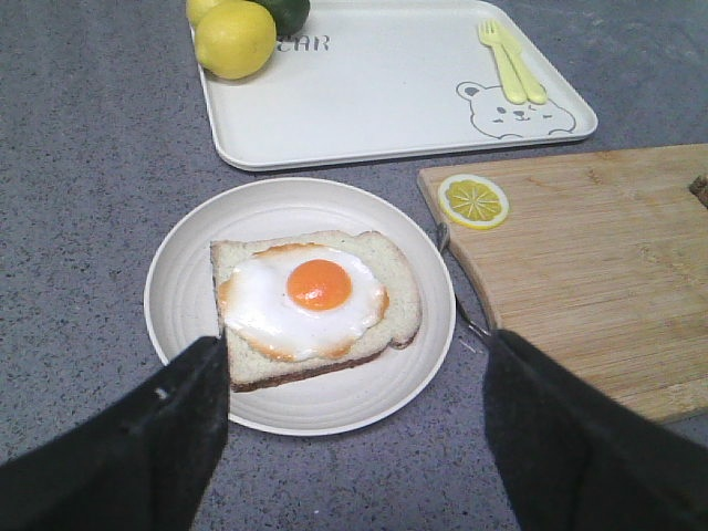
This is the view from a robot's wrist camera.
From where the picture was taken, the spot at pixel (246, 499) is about twenty-nine centimetres away.
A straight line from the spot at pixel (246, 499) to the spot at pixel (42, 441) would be eleven centimetres long.
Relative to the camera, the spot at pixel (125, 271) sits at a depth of thirty-seven centimetres.
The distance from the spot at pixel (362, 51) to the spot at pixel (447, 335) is thirty-seven centimetres.
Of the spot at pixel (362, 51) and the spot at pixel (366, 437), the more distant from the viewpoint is the spot at pixel (362, 51).
